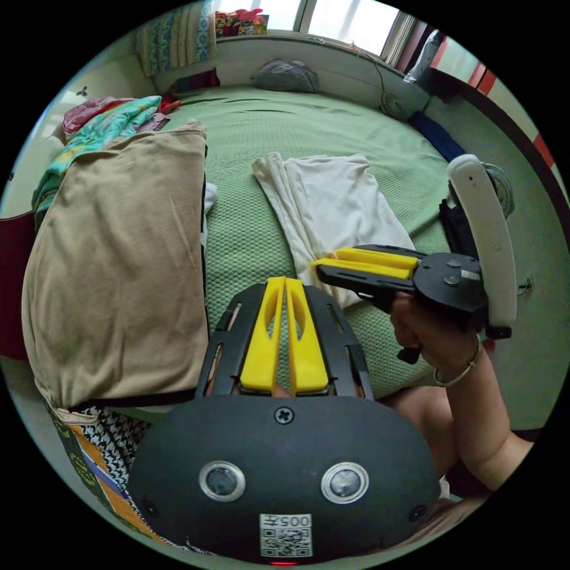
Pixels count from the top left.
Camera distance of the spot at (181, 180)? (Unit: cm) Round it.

14 cm.

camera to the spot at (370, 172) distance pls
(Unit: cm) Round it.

34 cm.

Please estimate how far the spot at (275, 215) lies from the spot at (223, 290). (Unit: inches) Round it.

6 in.

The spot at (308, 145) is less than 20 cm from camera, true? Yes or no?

No.

